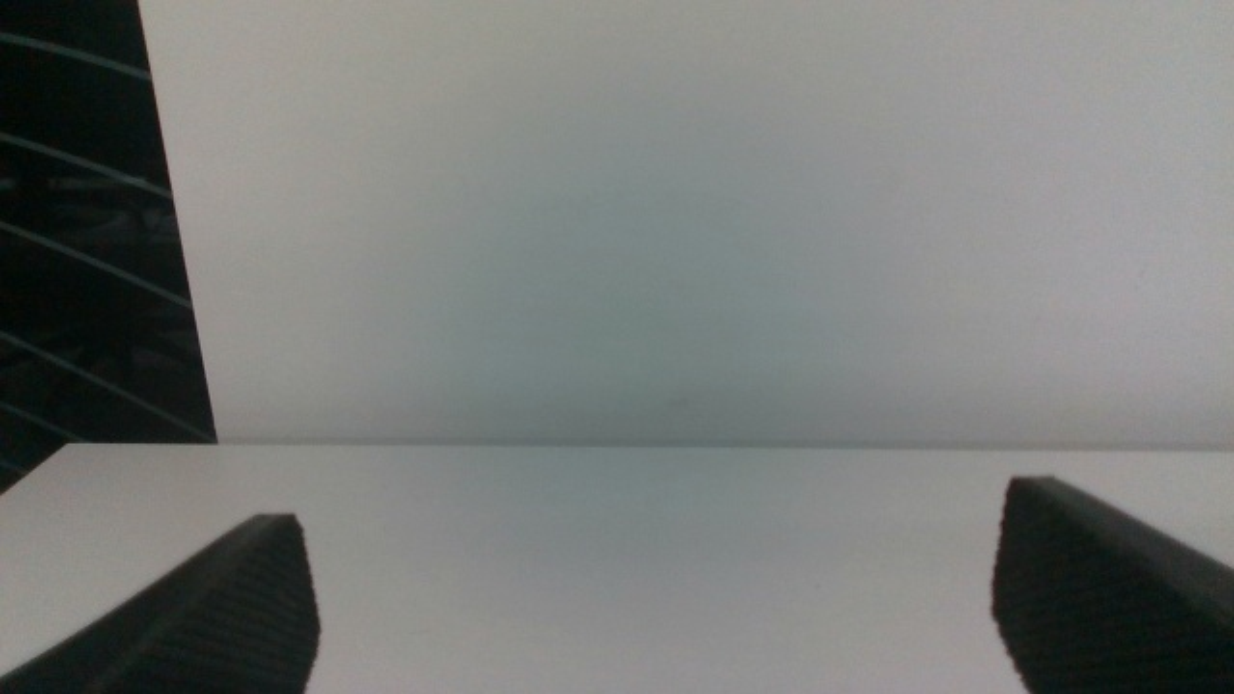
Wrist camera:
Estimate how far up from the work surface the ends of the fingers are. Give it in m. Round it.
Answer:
The fingertips are 0.21 m off the work surface.
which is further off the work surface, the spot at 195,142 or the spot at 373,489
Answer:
Of the spot at 195,142 and the spot at 373,489, the spot at 195,142 is higher.
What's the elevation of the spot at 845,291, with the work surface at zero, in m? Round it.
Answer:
The spot at 845,291 is 0.10 m above the work surface.
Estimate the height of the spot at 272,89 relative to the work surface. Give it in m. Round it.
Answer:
Measured up from the work surface, the spot at 272,89 is at 0.23 m.
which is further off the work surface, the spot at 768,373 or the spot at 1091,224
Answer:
The one that's higher is the spot at 1091,224.
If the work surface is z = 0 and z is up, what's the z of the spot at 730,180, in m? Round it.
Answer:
The spot at 730,180 is 0.18 m above the work surface.
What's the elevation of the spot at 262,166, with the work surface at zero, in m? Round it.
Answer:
The spot at 262,166 is 0.18 m above the work surface.
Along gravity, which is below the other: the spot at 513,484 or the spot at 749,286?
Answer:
Of the spot at 513,484 and the spot at 749,286, the spot at 513,484 is lower.
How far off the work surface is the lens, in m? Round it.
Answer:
The lens's height over the work surface is 0.28 m.
